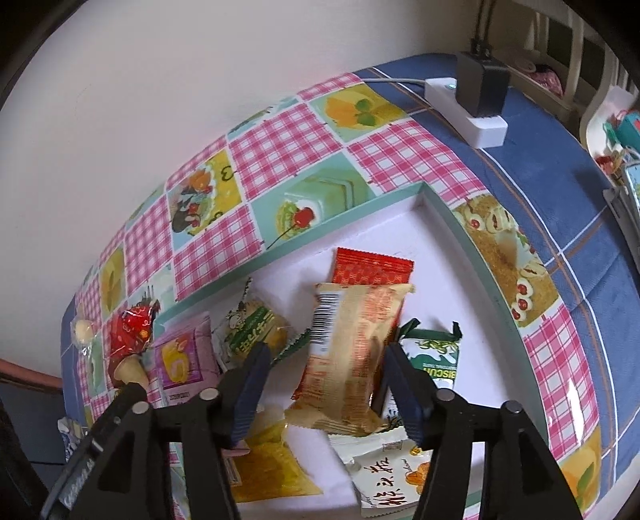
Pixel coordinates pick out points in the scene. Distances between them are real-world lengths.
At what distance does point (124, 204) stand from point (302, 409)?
46.1 centimetres

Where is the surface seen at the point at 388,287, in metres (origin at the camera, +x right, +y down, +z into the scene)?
(0.036, 0.003, 0.134)

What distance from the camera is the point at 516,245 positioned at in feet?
0.508

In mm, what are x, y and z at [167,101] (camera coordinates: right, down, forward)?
(-225, -258, 226)

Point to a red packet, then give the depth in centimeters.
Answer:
(371, 268), 18.2 centimeters

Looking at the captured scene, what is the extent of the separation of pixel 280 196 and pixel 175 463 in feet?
1.095

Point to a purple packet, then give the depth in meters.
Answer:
(184, 355), 0.143 meters

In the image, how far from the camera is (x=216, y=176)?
11.26 inches

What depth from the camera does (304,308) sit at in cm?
19.6

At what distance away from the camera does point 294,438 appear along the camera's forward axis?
6.48 inches

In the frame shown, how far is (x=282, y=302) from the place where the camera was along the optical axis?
20.2cm

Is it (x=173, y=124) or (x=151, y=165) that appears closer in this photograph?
(x=173, y=124)

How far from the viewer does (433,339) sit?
13.8cm

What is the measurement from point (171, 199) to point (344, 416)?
0.362 meters

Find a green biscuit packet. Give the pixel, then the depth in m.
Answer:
(433,360), 0.131 m

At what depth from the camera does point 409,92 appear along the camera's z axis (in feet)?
0.803

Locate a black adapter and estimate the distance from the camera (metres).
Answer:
(475,107), 0.159 metres

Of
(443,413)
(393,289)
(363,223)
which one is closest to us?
(443,413)

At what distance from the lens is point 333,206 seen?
0.221m

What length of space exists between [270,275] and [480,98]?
0.261 metres

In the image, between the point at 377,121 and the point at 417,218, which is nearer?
the point at 417,218
